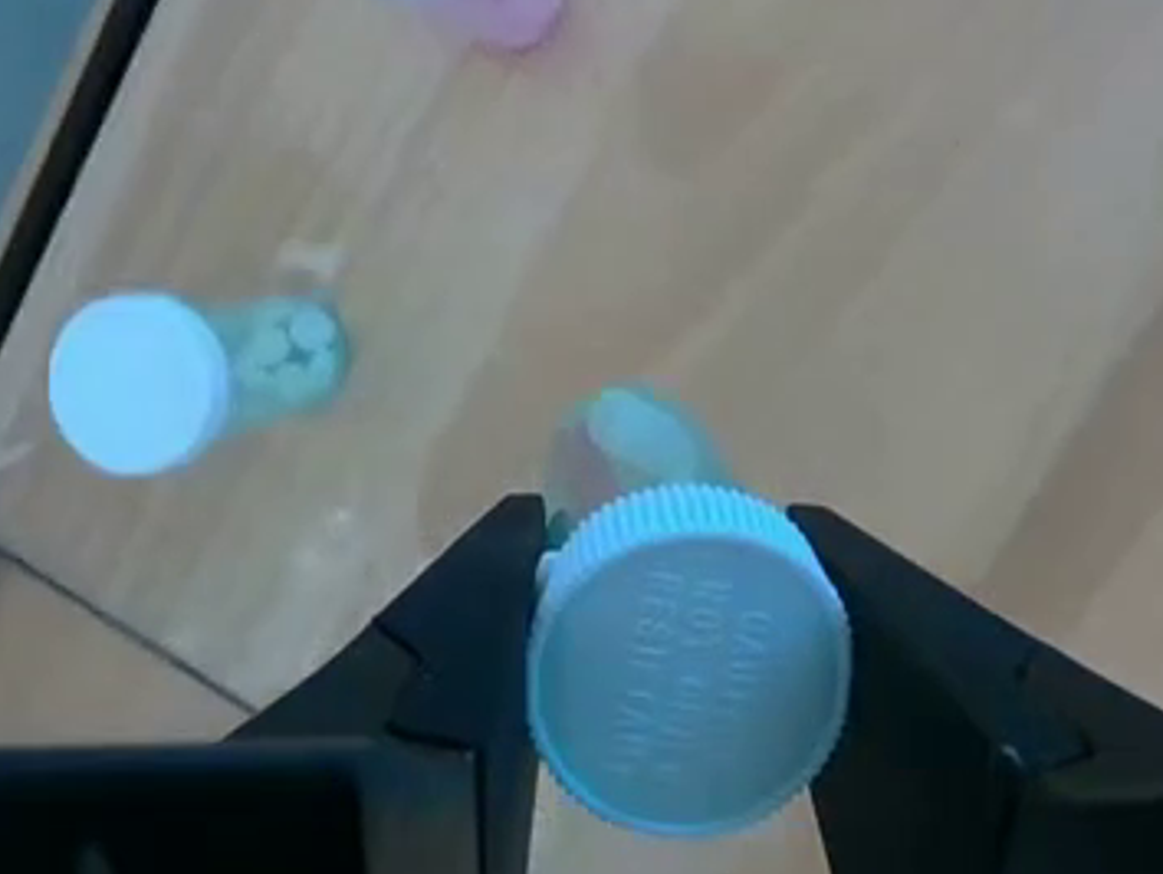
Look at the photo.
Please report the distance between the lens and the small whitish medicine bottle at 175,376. About 6.0 inches.
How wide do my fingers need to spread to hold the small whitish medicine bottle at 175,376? Looks like 0.9 inches.
